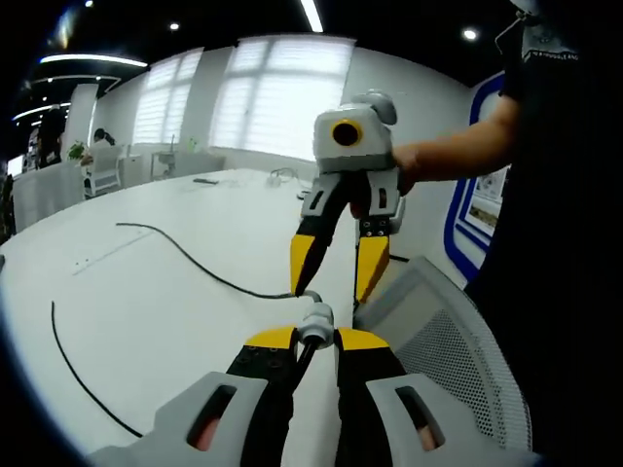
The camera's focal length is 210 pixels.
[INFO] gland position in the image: (x=315, y=323)
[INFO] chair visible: True.
